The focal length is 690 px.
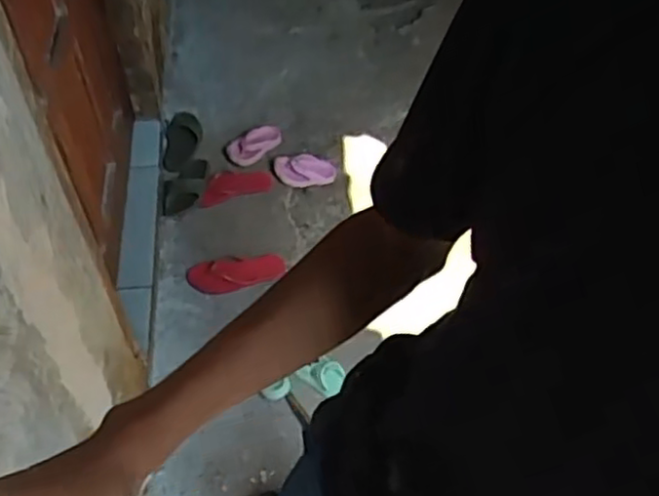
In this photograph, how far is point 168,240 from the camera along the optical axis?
5.996 feet

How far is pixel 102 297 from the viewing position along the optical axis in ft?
3.866

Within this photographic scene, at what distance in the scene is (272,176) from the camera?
2034 millimetres

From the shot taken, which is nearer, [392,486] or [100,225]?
[392,486]

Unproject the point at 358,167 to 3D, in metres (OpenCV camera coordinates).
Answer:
(0.090, -0.251, 2.141)

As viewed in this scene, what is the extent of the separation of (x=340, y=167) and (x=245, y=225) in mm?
382

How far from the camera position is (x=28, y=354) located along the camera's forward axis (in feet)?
2.749

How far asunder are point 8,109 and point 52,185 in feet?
0.545

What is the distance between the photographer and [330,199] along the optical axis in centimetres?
206.5

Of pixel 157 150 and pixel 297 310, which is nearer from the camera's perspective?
pixel 297 310

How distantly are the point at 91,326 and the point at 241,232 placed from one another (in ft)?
2.760

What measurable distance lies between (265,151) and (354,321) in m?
1.632

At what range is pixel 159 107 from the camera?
7.043 ft

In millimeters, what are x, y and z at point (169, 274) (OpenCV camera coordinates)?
(-417, 70, 1787)

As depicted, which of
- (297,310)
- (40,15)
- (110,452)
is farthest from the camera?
(40,15)

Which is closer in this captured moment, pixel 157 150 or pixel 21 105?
pixel 21 105

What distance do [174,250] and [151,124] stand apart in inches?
18.87

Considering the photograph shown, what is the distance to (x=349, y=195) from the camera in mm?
2109

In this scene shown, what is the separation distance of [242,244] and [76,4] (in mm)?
740

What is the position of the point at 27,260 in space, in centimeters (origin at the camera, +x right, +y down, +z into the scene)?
(-36.3, 1.5, 82.5)

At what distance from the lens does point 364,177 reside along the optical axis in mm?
2147

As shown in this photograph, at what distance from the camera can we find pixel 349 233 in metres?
0.506

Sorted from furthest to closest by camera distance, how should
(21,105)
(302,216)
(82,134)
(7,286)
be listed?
(302,216)
(82,134)
(21,105)
(7,286)
